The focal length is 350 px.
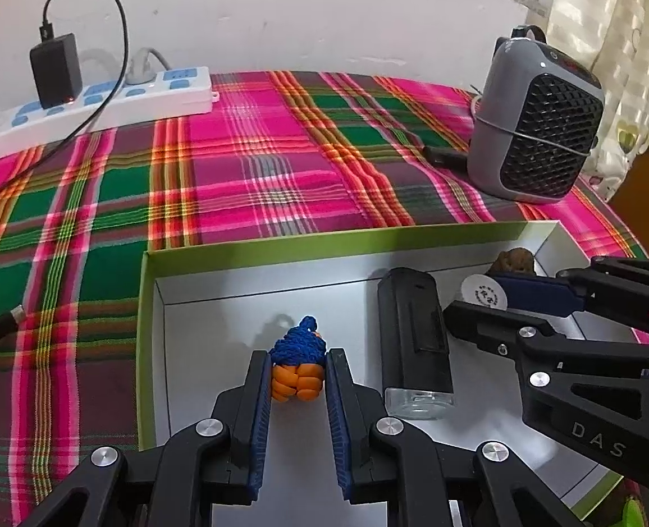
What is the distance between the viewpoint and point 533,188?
0.236 m

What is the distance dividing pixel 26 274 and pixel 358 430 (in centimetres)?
18.7

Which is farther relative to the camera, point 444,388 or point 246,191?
point 246,191

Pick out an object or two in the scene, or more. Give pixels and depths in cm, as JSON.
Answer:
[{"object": "green-rimmed white box", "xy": [241, 256], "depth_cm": 13.7}, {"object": "small toy", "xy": [297, 368], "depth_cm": 11.8}]

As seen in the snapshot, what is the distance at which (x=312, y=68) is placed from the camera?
1.474ft

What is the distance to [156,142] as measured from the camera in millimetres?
237

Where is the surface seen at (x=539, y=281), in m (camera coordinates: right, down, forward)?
(0.106, 0.008, 0.146)

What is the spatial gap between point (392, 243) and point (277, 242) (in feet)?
0.179

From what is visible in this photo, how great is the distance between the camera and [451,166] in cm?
27.4

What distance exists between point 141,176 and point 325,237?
0.479ft

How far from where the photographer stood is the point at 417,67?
0.493 meters

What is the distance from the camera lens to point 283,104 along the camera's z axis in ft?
1.028

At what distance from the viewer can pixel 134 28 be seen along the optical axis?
1.036ft

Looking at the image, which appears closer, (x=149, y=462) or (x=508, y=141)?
(x=149, y=462)

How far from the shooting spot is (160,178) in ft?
0.679

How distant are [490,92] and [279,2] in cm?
32.4

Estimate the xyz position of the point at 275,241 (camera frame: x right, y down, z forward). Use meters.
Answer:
(-0.020, -0.009, 0.138)

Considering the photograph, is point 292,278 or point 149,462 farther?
point 292,278
